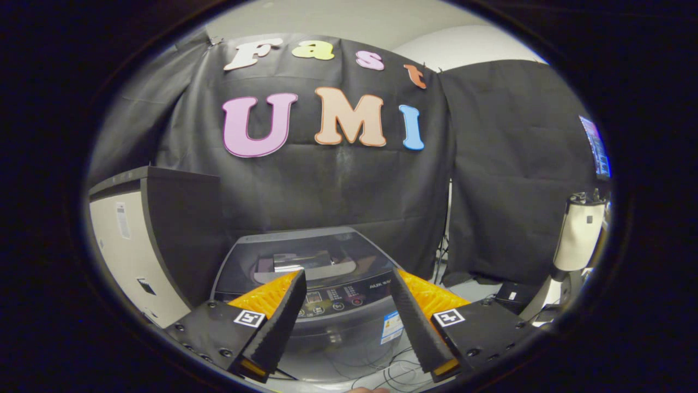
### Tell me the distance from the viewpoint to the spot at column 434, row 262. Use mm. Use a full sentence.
The spot at column 434, row 262 has a depth from the camera of 1081 millimetres.

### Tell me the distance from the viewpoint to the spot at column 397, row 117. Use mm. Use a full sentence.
The spot at column 397, row 117 has a depth from the camera of 793 millimetres.

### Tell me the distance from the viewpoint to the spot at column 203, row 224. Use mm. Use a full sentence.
The spot at column 203, row 224 has a depth from the camera of 260 millimetres.

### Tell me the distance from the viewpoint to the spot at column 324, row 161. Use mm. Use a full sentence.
The spot at column 324, row 161 has a depth from the camera of 671 millimetres.

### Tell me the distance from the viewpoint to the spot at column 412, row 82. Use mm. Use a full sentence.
The spot at column 412, row 82 has a depth from the camera of 850 millimetres.

